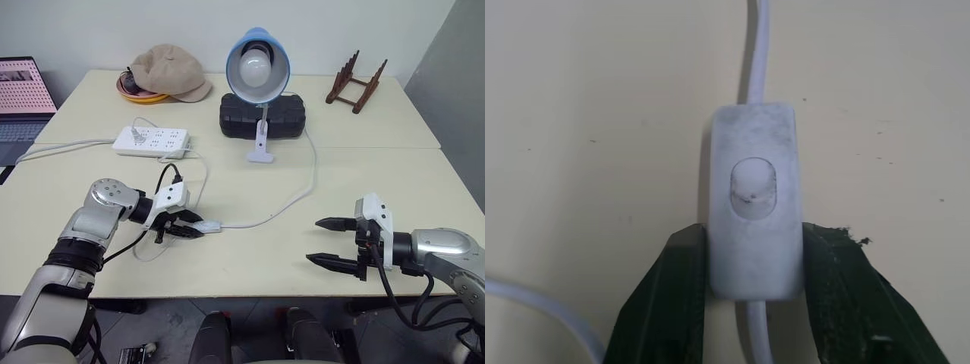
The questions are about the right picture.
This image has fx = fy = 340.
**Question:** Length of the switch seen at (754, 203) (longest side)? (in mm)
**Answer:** 17mm.

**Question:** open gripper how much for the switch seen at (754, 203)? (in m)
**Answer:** 0.012m.

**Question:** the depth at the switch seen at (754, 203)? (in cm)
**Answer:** 8.9cm.

